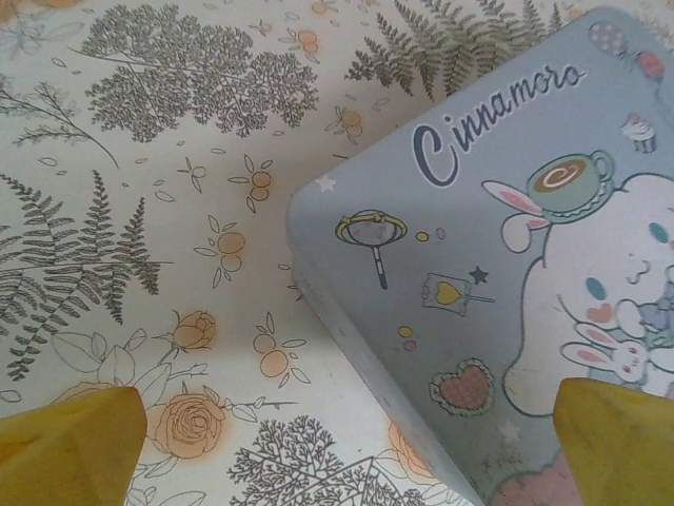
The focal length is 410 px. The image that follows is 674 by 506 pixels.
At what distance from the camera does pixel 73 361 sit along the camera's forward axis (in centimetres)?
17.7

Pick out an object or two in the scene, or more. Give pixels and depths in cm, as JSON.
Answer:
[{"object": "floral worktop", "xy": [157, 211], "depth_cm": 20.1}]

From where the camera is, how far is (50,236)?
19.1 centimetres

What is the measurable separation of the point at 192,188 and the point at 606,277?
0.599ft

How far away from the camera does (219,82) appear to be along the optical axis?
0.226m

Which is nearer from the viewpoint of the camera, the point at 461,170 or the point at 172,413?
the point at 461,170

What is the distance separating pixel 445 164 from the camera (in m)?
0.140

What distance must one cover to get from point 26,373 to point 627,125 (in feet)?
0.861

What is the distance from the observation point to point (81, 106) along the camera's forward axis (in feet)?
0.698

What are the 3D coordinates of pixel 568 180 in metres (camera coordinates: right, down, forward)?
(0.080, -0.026, 0.143)

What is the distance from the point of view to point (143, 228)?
198mm

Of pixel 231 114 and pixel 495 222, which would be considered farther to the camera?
pixel 231 114

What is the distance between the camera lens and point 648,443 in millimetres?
67

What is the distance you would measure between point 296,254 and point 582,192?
0.102m

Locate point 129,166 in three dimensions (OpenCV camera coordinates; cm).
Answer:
(-10.7, -4.4, 20.6)

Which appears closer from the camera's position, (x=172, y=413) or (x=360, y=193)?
(x=360, y=193)

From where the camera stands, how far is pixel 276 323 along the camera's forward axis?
0.192 metres

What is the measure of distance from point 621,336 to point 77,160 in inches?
9.66
